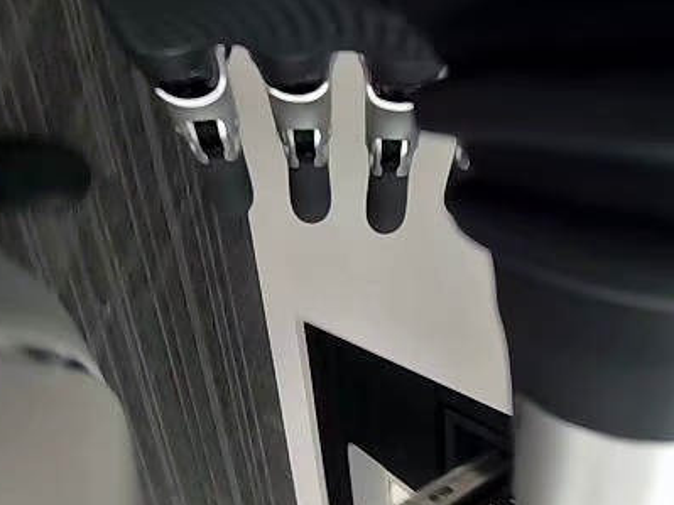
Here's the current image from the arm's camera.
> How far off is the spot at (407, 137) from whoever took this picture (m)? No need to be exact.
0.16
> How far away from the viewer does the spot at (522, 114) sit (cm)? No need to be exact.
4
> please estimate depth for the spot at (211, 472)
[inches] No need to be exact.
30
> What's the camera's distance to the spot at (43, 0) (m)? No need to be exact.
0.60
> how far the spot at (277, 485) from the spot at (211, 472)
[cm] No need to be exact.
12
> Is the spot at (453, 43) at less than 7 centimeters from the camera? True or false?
True.
